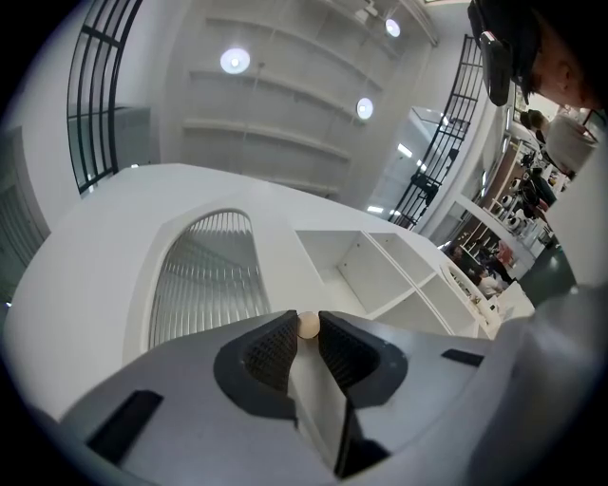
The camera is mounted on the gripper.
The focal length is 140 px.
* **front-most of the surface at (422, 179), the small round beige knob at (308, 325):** small round beige knob at (308, 325)
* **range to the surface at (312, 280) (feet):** 0.5
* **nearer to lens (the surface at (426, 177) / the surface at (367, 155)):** surface at (426, 177)
